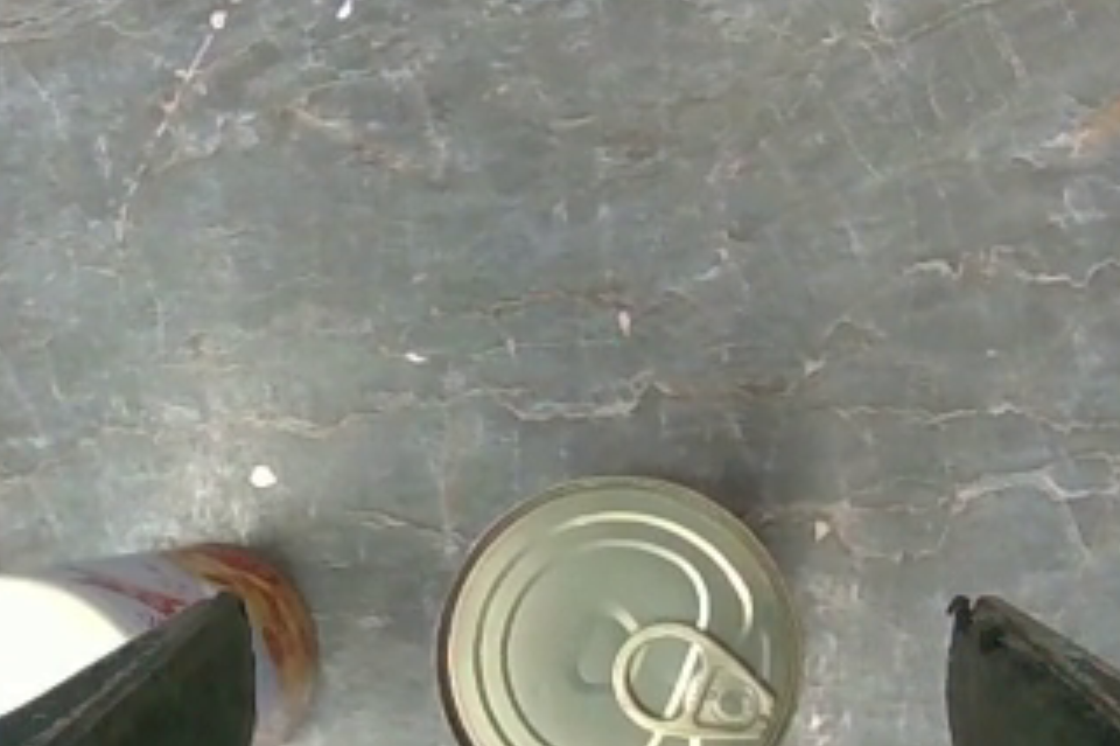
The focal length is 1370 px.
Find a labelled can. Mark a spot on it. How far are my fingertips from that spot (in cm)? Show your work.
Where the fingertips would meet: at (595, 645), depth ~ 14.9 cm
Labelled can: at (617, 625), depth ~ 27.8 cm
Ahead = object depth - fingertip depth = 27.8 - 14.9 = 12.9 cm
Right of the fingertips ~ 0.3 cm
Down from the fingertips ~ 1.0 cm
Straight-line distance = sqrt(ahead**2 + right**2 + down**2) = sqrt(12.9**2 + 0.3**2 + 1.0**2) = 12.9 cm
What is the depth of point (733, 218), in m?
0.38
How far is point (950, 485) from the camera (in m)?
0.38
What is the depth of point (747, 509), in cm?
38.1
